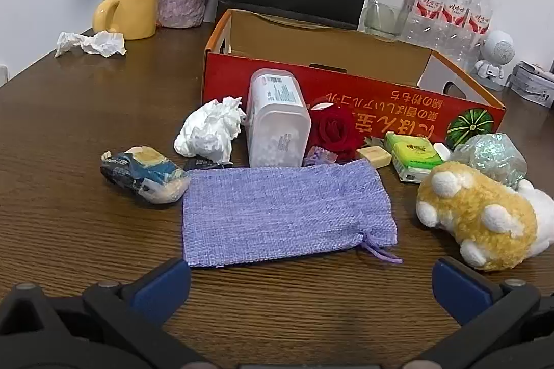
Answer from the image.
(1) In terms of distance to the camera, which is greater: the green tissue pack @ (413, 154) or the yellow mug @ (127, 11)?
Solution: yellow mug
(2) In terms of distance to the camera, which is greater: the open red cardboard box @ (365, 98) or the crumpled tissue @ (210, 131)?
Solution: open red cardboard box
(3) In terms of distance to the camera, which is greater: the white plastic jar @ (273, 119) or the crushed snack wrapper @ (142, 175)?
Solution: white plastic jar
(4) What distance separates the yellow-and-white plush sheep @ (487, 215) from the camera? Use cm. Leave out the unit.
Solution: 24.1
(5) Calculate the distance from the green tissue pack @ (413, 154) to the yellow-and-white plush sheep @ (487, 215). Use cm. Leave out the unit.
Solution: 12.3
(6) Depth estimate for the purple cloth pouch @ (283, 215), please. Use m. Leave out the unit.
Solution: 0.248
